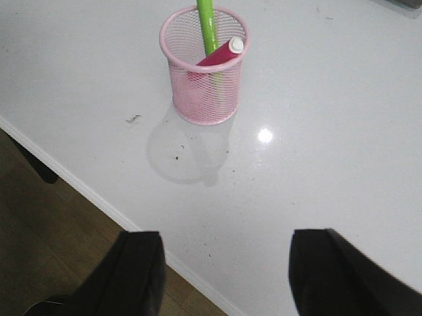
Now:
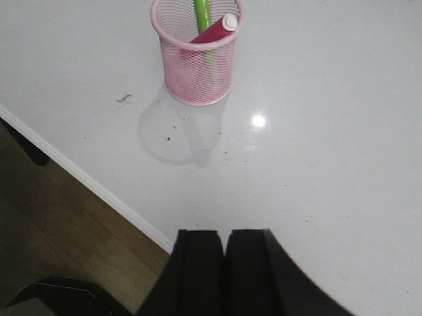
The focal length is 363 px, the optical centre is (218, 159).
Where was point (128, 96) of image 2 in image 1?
[137, 116]
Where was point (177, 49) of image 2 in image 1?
[184, 71]
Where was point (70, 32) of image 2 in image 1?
[81, 55]
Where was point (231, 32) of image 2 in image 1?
[237, 55]
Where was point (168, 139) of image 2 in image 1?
[176, 158]
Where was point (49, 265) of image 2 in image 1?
[57, 283]
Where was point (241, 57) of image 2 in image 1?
[247, 77]
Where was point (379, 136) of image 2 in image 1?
[386, 153]
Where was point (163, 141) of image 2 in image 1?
[171, 160]
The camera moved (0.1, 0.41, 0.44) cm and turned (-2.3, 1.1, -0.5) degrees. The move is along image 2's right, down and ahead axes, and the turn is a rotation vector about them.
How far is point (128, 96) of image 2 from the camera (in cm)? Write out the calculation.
Same point in image 1: (137, 116)
Lens distortion: small
Corrected for the turn = (137, 116) rotated by (2.3, -1.1, 0.5) degrees = (130, 100)
Disparity in y = 100 - 96 = 4 px, too small to triangulate
Depth by eye: about 42.4 cm
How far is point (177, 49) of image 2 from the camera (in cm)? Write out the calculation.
Same point in image 1: (184, 71)
Lens distortion: small
Corrected for the turn = (184, 71) rotated by (2.3, -1.1, 0.5) degrees = (177, 55)
Disparity in y = 55 - 49 = 6 px, too small to triangulate
Depth by eye: about 34.2 cm
